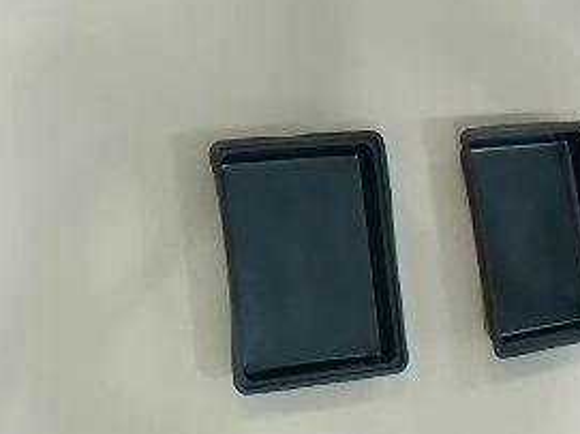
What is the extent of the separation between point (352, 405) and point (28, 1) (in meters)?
0.417

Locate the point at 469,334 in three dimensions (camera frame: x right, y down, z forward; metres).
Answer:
(0.155, 0.097, 0.642)

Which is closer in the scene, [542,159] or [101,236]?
[101,236]

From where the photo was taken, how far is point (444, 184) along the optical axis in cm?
64.9

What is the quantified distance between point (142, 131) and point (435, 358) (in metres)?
0.302

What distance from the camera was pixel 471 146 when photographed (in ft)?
2.120

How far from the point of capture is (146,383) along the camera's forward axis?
570 mm

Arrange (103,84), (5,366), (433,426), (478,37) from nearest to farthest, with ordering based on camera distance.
(5,366) < (103,84) < (433,426) < (478,37)

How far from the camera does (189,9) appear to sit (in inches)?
24.00

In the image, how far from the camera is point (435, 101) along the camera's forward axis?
0.655m

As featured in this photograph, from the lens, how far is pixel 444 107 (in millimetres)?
657

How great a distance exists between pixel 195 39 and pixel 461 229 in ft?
0.886

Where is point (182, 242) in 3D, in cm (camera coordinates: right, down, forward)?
(-8.2, 1.9, 58.9)

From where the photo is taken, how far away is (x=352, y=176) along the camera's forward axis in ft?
2.055

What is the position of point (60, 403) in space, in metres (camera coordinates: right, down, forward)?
(-0.173, 0.139, 0.552)

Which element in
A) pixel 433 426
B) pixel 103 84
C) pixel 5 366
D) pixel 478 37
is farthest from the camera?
pixel 478 37

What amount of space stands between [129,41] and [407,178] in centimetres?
25.1

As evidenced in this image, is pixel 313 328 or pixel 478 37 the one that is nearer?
pixel 313 328

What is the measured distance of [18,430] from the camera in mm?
542

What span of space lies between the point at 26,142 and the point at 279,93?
8.00 inches

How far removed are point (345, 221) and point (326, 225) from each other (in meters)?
0.017

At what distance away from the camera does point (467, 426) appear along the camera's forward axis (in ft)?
2.080

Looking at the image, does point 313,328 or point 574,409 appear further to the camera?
point 574,409
